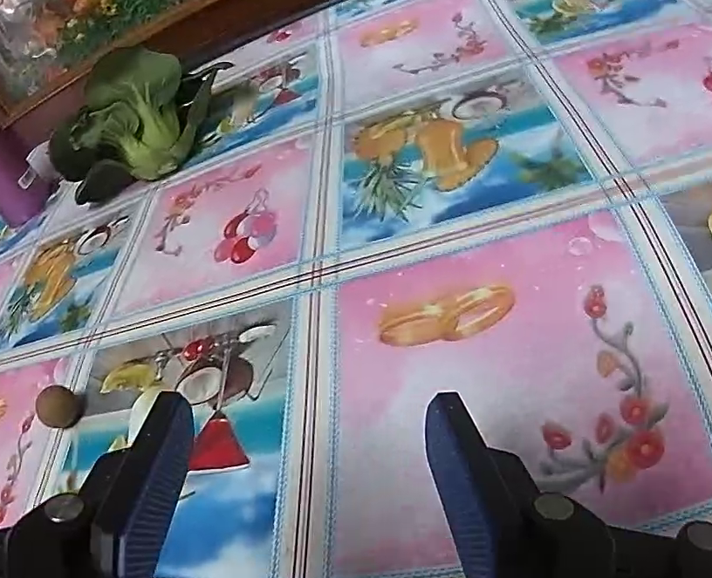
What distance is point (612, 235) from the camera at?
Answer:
19.8 cm
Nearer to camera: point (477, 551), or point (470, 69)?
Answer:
Point (477, 551)
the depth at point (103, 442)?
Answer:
22.7 cm
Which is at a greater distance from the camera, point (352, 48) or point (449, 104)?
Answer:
Point (352, 48)
